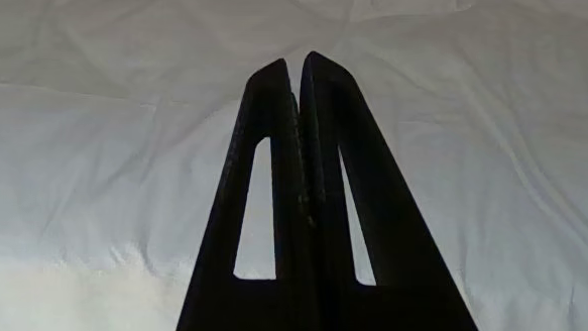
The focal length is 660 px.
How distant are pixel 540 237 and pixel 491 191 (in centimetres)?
4.7

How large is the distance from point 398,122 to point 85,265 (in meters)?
0.27

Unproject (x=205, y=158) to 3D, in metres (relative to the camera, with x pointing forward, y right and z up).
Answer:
(0.521, -0.071, 0.005)

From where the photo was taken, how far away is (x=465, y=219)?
1.646 ft

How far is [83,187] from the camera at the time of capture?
50.7cm

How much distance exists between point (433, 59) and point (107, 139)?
30.0 cm

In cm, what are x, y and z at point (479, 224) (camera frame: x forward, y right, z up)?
(50.1, 13.5, -4.2)

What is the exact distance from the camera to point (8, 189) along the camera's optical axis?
1.660ft

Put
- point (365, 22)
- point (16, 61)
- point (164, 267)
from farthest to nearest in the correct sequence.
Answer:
point (365, 22)
point (16, 61)
point (164, 267)

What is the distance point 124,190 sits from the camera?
50.5 cm

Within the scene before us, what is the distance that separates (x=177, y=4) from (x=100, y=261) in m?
0.29

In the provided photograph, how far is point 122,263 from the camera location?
19.12 inches

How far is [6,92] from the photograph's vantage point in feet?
1.84

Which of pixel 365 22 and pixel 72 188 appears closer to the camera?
pixel 72 188

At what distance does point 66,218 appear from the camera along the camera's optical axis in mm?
494

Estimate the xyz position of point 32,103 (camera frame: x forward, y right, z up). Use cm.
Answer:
(55.5, -22.8, 5.4)

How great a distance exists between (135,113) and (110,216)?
99 mm

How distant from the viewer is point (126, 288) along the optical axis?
19.48 inches

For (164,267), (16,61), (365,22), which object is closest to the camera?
(164,267)

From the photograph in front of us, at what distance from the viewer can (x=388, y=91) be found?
1.896ft

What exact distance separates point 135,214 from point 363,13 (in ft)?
1.02

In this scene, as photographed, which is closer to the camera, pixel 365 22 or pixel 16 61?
pixel 16 61
